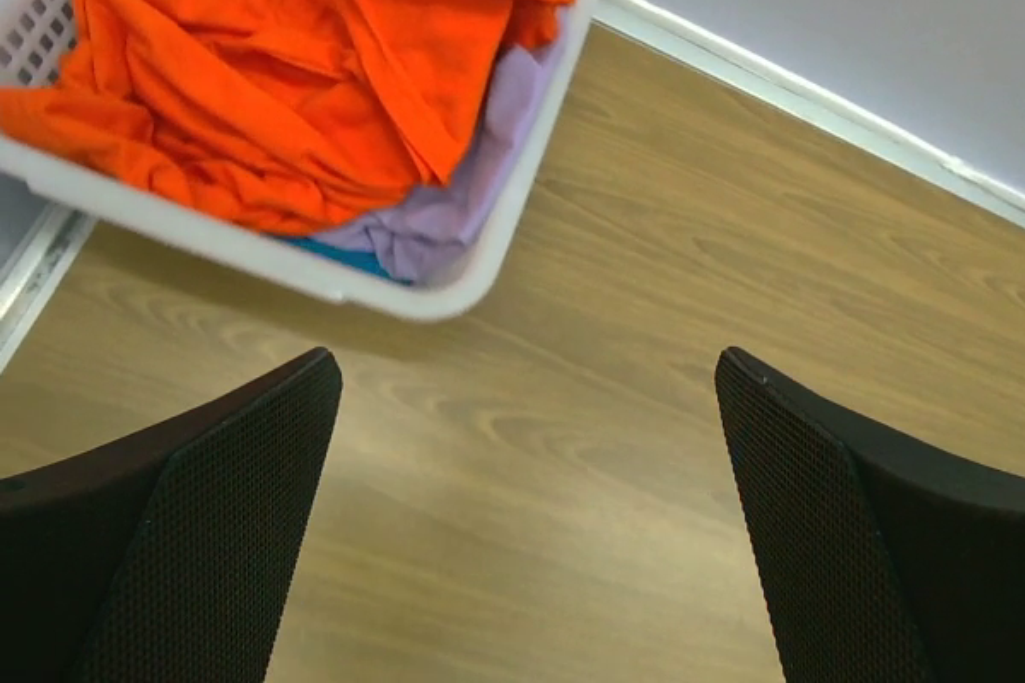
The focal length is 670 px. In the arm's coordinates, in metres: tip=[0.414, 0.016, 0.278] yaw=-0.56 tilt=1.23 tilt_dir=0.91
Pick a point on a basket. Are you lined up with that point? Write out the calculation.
Basket: at (36, 9)
Where the gripper would land if lowered straight down: (418, 451)
Offset right in the image ≈ -0.202 m
Offset up in the image ≈ 0.196 m
Image right, in the arm's axes = (cos(yaw), sin(yaw)) = (cos(-0.56), sin(-0.56)) = (0.847, -0.531)
Image up, in the arm's axes = (-sin(yaw), cos(yaw)) = (0.531, 0.847)
Move = offset right · image right + offset up · image up = -0.202 · (0.847, -0.531) + 0.196 · (0.531, 0.847) = (-0.067, 0.273) m
New position = tip + move = (0.414, 0.016) + (-0.067, 0.273) = (0.347, 0.289) m
Length of the move = √((-0.067)² + 0.273²) = 0.281 m
Lined up (within 0.02 m)? 0.281 ≥ 0.02, so no
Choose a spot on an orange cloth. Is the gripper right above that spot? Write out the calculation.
Orange cloth: at (279, 64)
Where the gripper would land if lowered straight down: (418, 451)
Offset right in the image ≈ -0.092 m
Offset up in the image ≈ 0.189 m
Image right, in the arm's axes = (cos(yaw), sin(yaw)) = (cos(-0.56), sin(-0.56)) = (0.847, -0.531)
Image up, in the arm's axes = (-sin(yaw), cos(yaw)) = (0.531, 0.847)
Move = offset right · image right + offset up · image up = -0.092 · (0.847, -0.531) + 0.189 · (0.531, 0.847) = (0.022, 0.209) m
New position = tip + move = (0.414, 0.016) + (0.022, 0.209) = (0.436, 0.225) m
Length of the move = √(0.022² + 0.209²) = 0.210 m
Lined up (within 0.02 m)? 0.210 ≥ 0.02, so no
